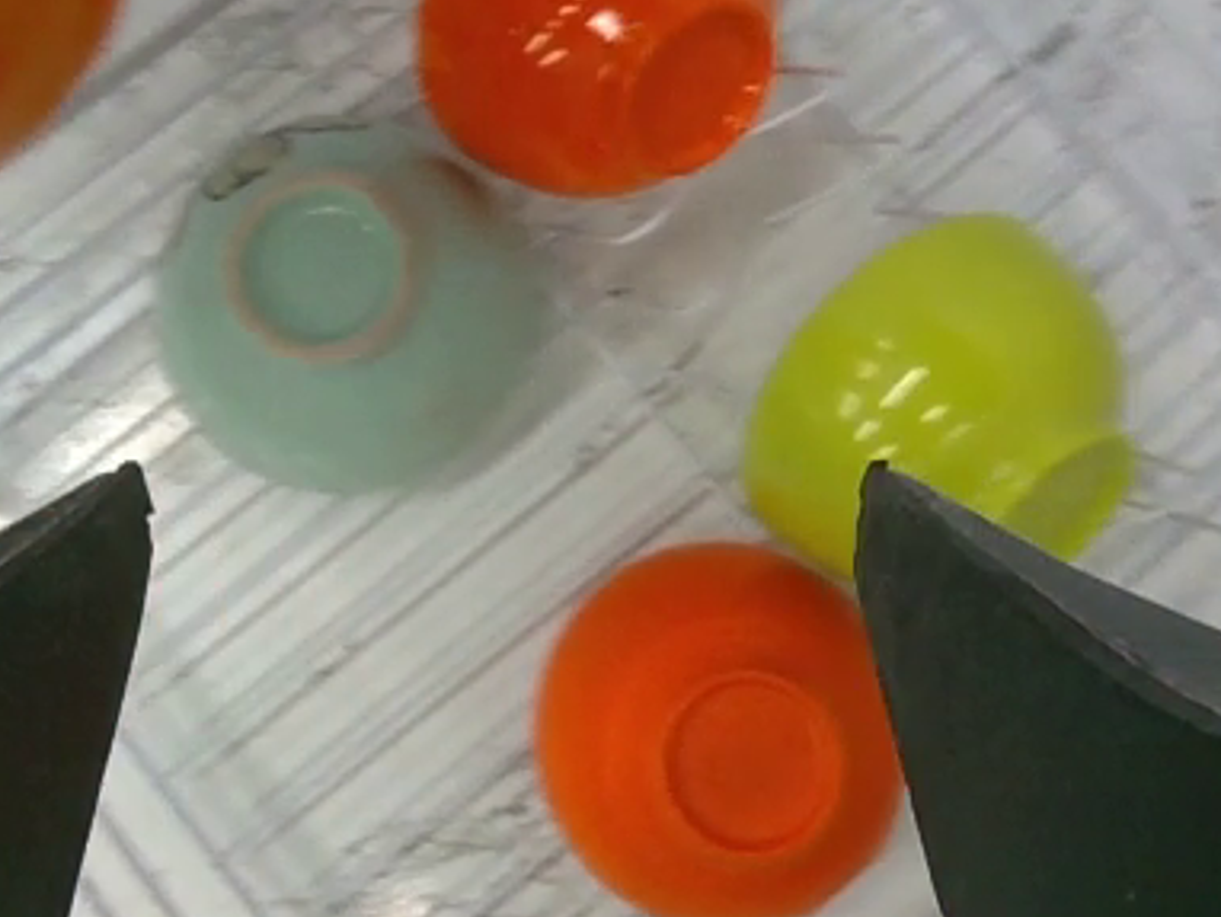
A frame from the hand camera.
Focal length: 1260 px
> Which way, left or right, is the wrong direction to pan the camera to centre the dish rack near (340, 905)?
right
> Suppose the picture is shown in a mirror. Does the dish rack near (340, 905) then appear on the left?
no
